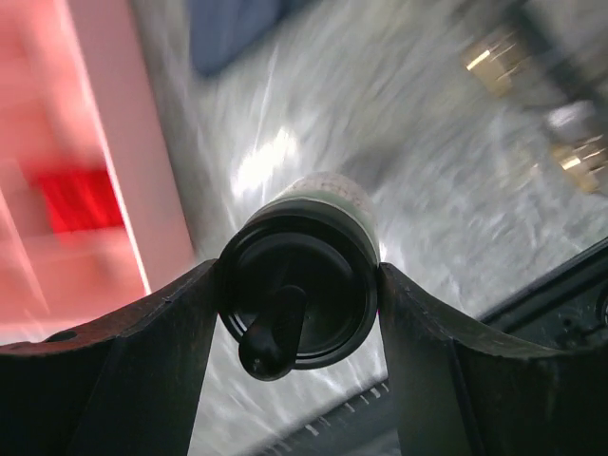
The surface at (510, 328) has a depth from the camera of 29.7 cm.
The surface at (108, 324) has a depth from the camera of 8.5 cm.
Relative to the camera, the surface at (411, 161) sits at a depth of 28.2 cm.
